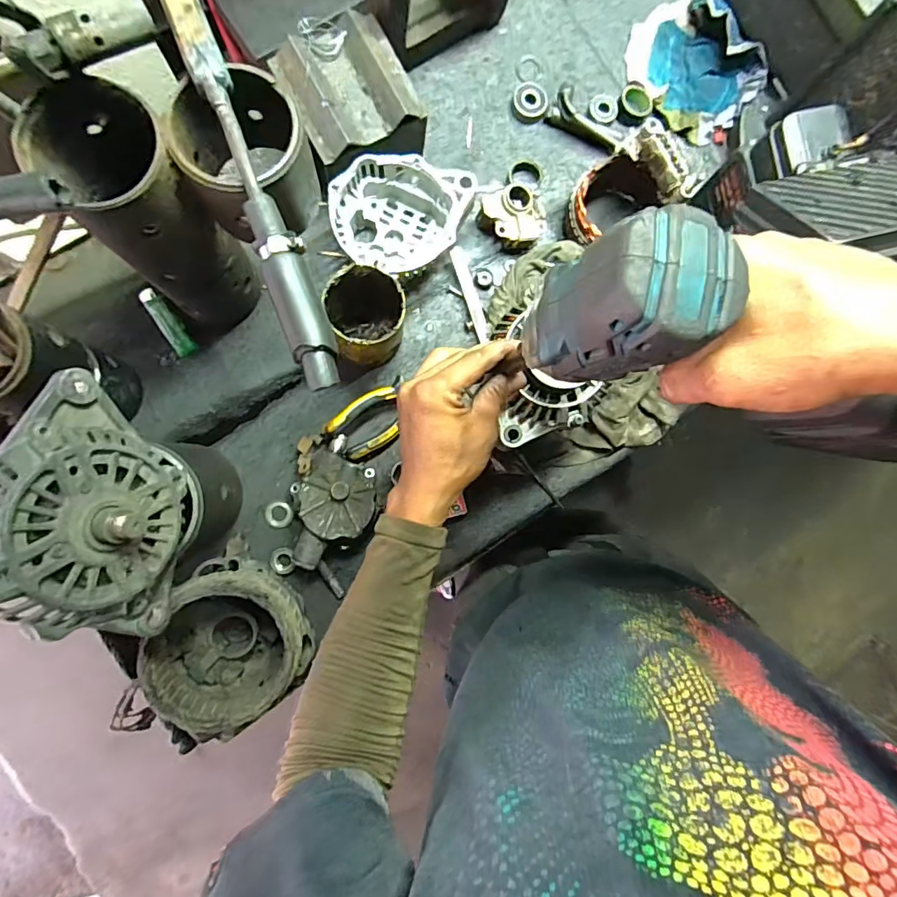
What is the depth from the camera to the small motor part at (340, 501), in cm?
51.1
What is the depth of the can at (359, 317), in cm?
49.1
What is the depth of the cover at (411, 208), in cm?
51.3
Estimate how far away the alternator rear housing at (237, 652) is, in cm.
45.2
